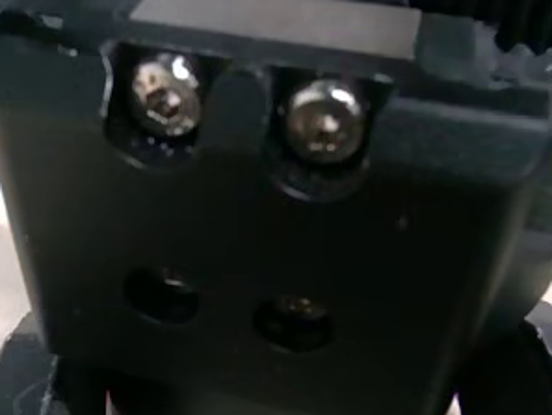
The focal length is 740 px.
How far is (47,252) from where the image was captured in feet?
0.186

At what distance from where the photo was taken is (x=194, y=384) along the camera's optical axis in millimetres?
62

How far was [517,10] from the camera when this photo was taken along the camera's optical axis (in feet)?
0.229

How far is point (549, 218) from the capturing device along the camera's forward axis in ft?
0.192

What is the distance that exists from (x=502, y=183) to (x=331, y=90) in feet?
0.042

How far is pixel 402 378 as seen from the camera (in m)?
0.058

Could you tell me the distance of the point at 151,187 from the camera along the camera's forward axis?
5.2 centimetres

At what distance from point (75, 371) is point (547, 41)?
0.179 feet

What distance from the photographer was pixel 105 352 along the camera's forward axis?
6.1 centimetres

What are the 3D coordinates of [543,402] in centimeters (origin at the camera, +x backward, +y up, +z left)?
(-6.9, -1.8, -2.5)

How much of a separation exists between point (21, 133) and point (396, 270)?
29 mm

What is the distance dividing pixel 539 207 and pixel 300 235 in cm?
2.0

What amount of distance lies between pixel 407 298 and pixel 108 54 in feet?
0.091

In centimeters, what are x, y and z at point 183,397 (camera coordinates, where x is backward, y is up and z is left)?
(-6.9, -1.8, 0.9)

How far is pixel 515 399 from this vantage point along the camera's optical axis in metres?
0.074

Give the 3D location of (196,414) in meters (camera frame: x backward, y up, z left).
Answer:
(-0.070, -0.020, 0.008)

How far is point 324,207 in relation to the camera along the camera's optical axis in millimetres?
52
